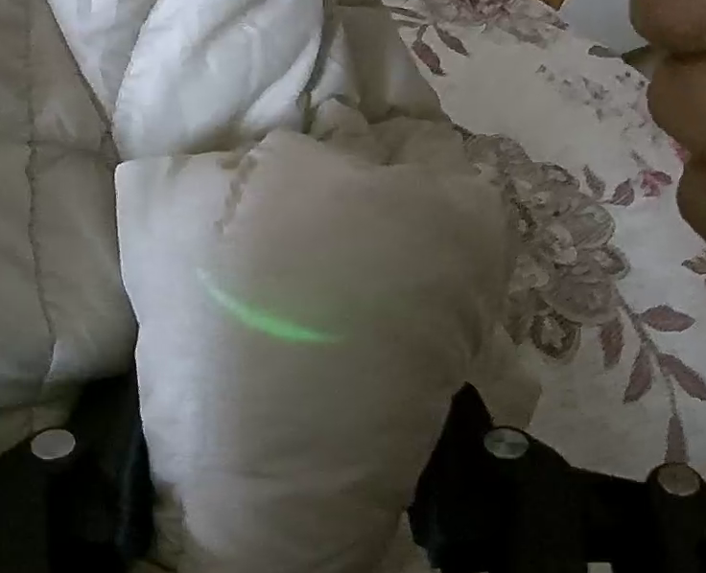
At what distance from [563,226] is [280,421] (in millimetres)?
228

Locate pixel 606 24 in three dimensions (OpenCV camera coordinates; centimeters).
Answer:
(83.4, -78.9, 162.8)

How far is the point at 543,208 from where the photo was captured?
0.275m

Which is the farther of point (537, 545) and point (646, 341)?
point (646, 341)

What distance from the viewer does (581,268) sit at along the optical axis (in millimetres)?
255

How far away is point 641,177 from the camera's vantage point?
33.4 cm

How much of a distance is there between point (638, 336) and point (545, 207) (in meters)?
0.078

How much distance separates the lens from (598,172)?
0.317m

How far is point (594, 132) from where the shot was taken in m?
0.349

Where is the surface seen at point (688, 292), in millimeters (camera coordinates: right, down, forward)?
(175, 10, 275)

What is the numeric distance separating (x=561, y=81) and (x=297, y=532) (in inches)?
15.20

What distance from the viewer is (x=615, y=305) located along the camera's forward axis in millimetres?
247

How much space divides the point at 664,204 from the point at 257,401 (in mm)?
324

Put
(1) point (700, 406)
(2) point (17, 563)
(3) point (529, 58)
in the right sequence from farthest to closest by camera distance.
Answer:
(3) point (529, 58) → (1) point (700, 406) → (2) point (17, 563)

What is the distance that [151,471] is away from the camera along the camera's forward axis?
8.1 centimetres

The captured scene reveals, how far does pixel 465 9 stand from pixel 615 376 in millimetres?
307

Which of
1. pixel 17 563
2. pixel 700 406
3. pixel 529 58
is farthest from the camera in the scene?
pixel 529 58

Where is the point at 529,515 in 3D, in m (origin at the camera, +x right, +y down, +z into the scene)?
(0.024, 0.031, 0.072)

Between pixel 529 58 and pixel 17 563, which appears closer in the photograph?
pixel 17 563

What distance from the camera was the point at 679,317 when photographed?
10.20 inches

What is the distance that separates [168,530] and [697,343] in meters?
0.259

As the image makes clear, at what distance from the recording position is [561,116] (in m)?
0.345

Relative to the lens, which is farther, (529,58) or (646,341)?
(529,58)
